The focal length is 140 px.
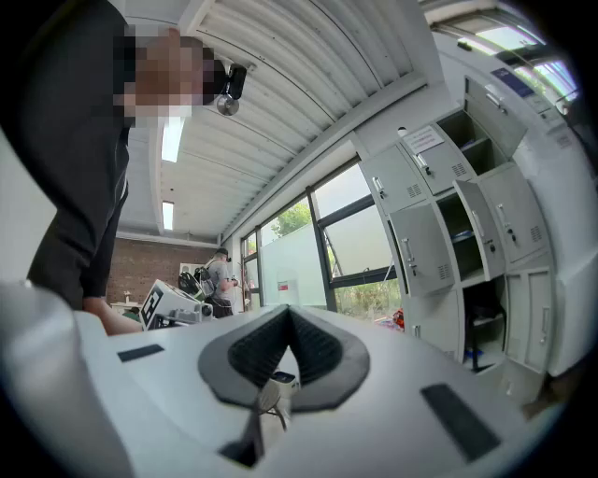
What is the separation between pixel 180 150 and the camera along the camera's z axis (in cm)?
143.7

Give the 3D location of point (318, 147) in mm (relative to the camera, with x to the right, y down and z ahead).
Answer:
(317, -1184, 1679)

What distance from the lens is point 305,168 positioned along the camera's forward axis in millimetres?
1971

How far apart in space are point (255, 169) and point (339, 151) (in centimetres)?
131.8

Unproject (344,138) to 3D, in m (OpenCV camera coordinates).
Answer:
(0.631, -1.245, 1.517)

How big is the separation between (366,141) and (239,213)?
297.6 centimetres

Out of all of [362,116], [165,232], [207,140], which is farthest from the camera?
[165,232]

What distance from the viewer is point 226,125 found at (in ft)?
4.39

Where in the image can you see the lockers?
(449,224)

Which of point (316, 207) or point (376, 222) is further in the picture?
point (316, 207)

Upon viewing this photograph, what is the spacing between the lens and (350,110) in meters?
1.33

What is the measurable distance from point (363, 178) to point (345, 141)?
0.53 m

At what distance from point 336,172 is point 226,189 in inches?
77.40

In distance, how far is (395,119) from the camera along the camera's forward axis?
3.479ft

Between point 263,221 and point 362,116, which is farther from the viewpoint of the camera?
point 263,221

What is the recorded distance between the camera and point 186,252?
3.54 metres

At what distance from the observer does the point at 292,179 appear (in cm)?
215.2

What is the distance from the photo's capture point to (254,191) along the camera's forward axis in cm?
265.7
